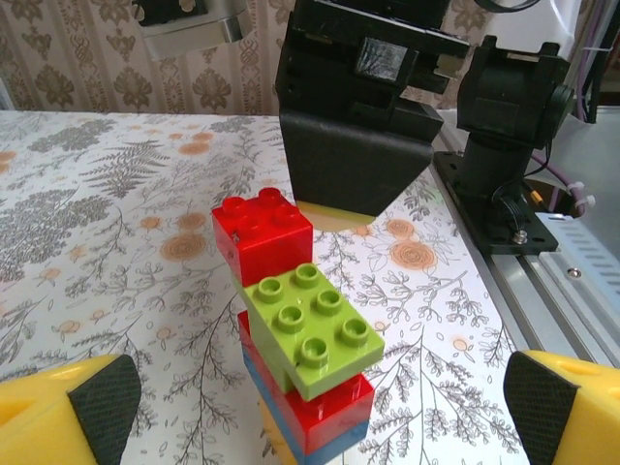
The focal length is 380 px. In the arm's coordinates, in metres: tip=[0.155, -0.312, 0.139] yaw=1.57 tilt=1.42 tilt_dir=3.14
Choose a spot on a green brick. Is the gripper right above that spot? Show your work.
Green brick: pixel (313, 327)
Spot straight below the gripper: below the image
Offset right in the image ≈ -0.002 m
Offset up in the image ≈ 0.032 m
Image right, in the arm's axes = (cos(yaw), sin(yaw)) = (cos(1.57), sin(1.57)) = (0.001, 1.000)
Image up, in the arm's axes = (-sin(yaw), cos(yaw)) = (-1.000, 0.001)
Move = offset right × image right + offset up × image up = -0.002 × (0.001, 1.000) + 0.032 × (-1.000, 0.001) = (-0.032, -0.002) m
Target = tip + move = (0.155, -0.312) + (-0.032, -0.002) = (0.123, -0.314) m
Distance to move = √((-0.032)² + (-0.002)²) = 0.032 m
Lined up (within 0.02 m)? 0.032 ≥ 0.02, so no
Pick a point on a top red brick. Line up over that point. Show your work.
Top red brick: pixel (264, 228)
Spot straight below the gripper: below the image
Offset right in the image ≈ -0.020 m
Offset up in the image ≈ 0.063 m
Image right, in the arm's axes = (cos(yaw), sin(yaw)) = (cos(1.57), sin(1.57)) = (0.001, 1.000)
Image up, in the arm's axes = (-sin(yaw), cos(yaw)) = (-1.000, 0.001)
Move = offset right × image right + offset up × image up = -0.020 × (0.001, 1.000) + 0.063 × (-1.000, 0.001) = (-0.063, -0.020) m
Target = tip + move = (0.155, -0.312) + (-0.063, -0.020) = (0.092, -0.332) m
Distance to move = √((-0.063)² + (-0.020)²) = 0.066 m
Lined up before moving (within 0.02 m)? 0.066 ≥ 0.02, so no
